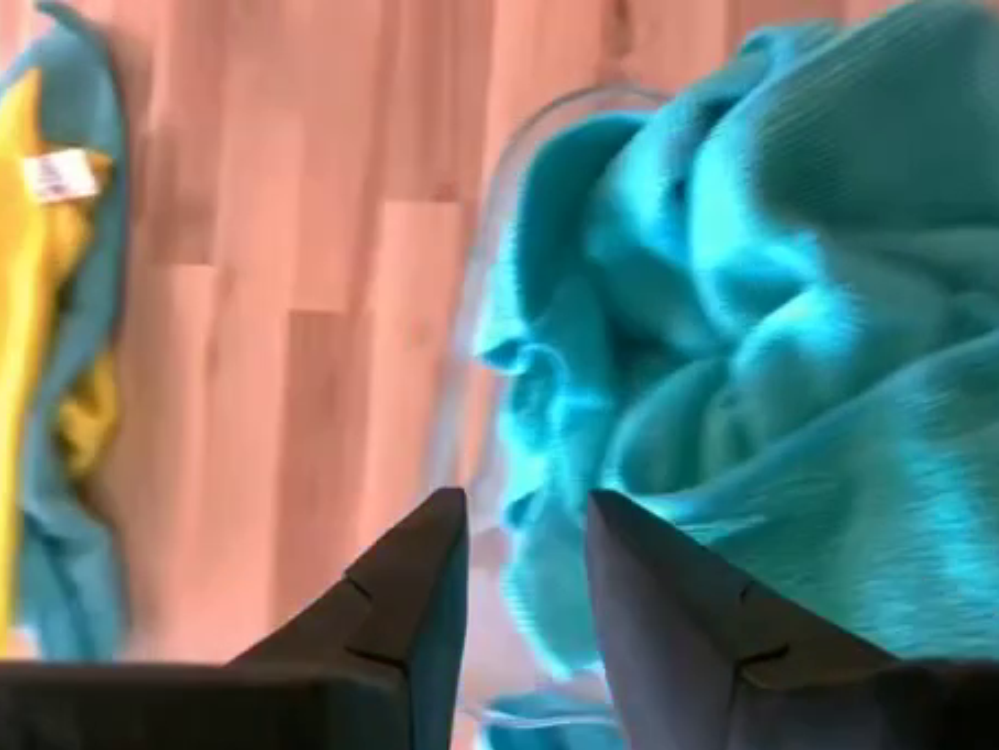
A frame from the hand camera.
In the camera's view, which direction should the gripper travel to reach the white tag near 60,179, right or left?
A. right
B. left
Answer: B
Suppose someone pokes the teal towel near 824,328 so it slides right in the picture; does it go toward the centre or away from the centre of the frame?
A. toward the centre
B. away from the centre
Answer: B
